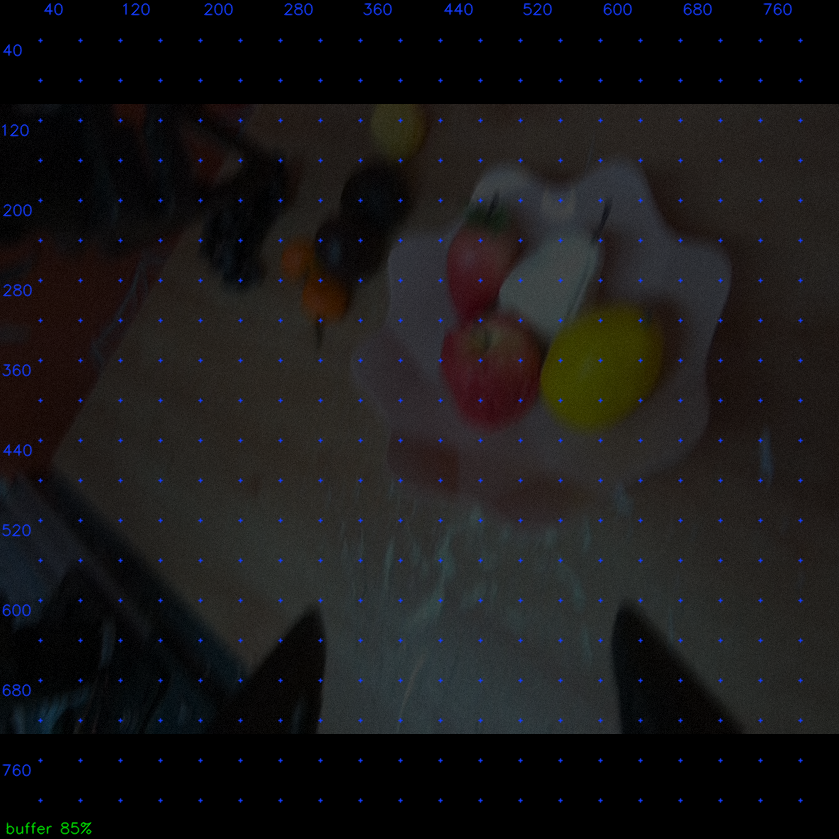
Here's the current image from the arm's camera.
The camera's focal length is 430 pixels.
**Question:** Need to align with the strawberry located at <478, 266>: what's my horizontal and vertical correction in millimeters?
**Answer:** Needs 10 mm right and 17 mm up to point at the strawberry located at <478, 266>.

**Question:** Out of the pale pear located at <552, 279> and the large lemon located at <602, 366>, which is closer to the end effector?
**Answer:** That would be the large lemon.

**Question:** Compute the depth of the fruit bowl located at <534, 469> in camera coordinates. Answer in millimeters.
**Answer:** 295 mm or so.

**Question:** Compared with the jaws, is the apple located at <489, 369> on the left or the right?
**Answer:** I'd say right.

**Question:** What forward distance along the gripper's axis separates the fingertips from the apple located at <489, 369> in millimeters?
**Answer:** Around 190 mm to go.

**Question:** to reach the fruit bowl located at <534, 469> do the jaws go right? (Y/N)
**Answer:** Y

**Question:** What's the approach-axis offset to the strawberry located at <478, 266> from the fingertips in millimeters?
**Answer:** About 245 mm, forward only.

